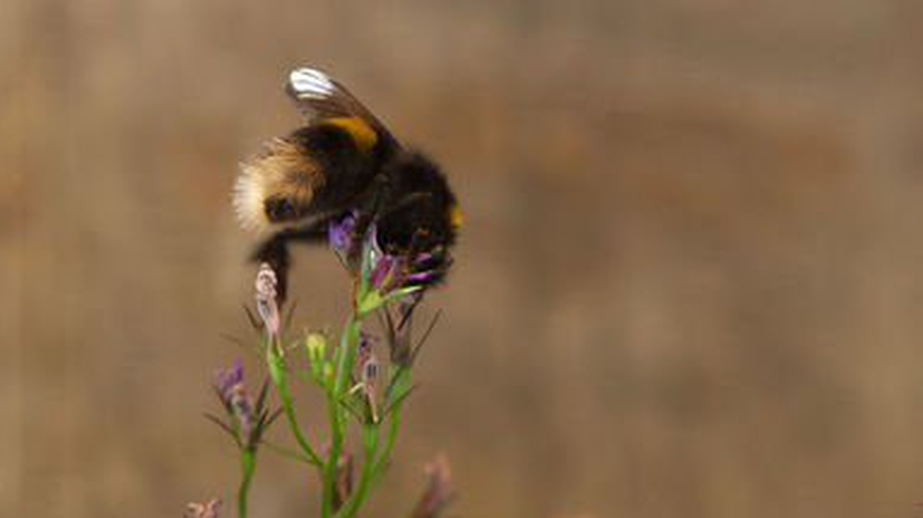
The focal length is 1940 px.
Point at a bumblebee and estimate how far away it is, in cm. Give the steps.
Position in the image: (345, 186)
Edges: (266, 148), (456, 237)
Span in pixels = √((456 - 266)² + (237 - 148)²) = 210 px
Actual span ≈ 2.1 cm
Depth = focal length · actual span / span in pixels = 1940 · 2.1 / 210 = 19.4 cm
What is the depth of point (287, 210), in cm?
19.8
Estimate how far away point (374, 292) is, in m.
0.170
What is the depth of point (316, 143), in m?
0.198
